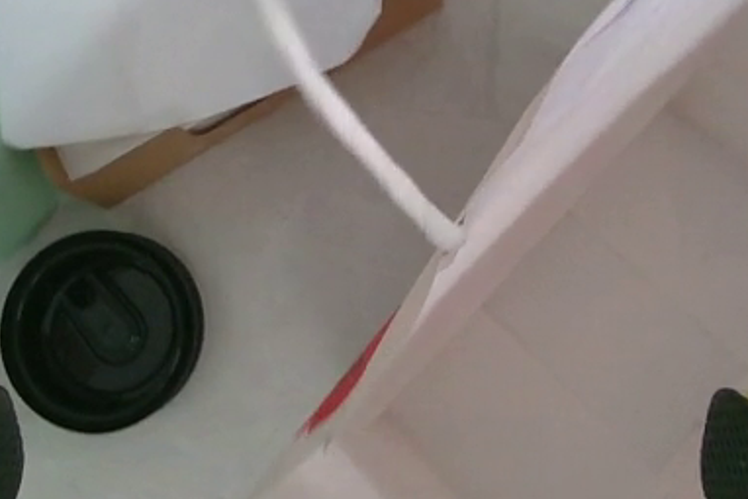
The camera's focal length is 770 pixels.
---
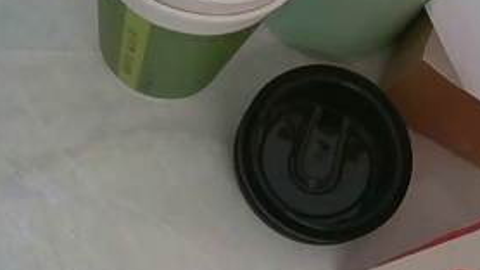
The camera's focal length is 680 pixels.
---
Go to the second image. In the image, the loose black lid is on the right.
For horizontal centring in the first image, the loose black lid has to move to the right.
